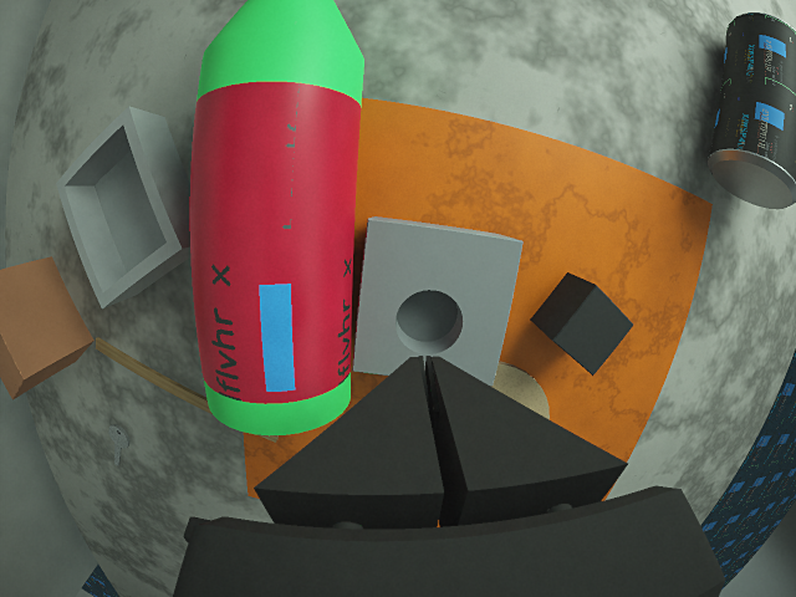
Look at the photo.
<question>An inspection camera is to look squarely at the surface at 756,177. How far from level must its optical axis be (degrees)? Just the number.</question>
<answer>0</answer>
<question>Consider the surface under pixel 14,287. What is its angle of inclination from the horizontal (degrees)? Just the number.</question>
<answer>90</answer>
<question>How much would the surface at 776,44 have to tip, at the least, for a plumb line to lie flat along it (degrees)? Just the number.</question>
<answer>51</answer>
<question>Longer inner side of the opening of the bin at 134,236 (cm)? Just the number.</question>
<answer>7.0</answer>
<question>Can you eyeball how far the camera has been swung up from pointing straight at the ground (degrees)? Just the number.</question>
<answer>14</answer>
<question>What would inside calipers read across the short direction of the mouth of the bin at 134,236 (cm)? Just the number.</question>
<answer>5.9</answer>
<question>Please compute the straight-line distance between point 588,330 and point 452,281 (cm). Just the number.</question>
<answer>7.3</answer>
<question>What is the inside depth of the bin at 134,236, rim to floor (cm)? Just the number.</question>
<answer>2.7</answer>
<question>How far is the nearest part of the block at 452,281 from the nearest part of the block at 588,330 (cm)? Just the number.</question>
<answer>2.6</answer>
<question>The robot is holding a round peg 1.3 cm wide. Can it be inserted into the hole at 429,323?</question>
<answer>yes</answer>
